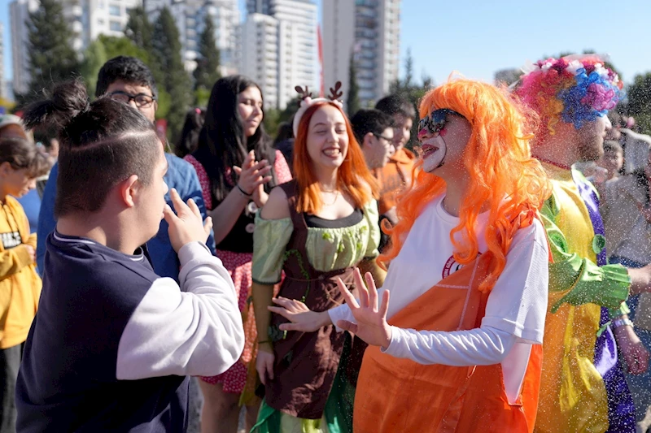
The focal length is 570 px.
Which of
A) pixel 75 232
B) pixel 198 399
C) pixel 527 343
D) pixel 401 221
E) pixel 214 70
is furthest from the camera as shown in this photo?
pixel 214 70

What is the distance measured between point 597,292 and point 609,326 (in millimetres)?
550

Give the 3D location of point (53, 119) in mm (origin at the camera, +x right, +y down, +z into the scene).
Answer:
(-733, -263, 1544)

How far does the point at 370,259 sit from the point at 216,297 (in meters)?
1.54

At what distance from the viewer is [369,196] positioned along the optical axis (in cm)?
297

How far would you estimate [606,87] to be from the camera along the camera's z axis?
2.20m

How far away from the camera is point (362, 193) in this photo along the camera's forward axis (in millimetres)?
2943

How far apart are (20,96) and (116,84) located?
0.42m

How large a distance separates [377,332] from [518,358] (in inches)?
18.9

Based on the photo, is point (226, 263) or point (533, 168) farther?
point (226, 263)

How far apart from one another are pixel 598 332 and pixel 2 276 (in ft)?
9.23

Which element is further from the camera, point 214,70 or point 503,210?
point 214,70

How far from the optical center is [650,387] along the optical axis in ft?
8.32

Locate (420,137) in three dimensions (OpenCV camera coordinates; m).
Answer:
(0.32, -0.26, 1.91)

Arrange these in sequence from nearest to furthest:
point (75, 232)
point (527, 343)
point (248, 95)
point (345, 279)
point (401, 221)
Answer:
point (75, 232) < point (527, 343) < point (401, 221) < point (345, 279) < point (248, 95)

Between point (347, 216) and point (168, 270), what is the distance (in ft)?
3.15

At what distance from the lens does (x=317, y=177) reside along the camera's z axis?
2.86 metres

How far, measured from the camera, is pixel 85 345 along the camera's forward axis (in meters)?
1.33

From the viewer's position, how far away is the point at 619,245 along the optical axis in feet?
8.98

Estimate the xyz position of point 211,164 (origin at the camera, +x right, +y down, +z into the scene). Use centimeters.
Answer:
(-63, -29, 316)

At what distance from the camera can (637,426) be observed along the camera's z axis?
265cm

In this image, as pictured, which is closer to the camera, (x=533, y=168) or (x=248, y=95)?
(x=533, y=168)

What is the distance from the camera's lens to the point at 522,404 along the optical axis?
1739mm
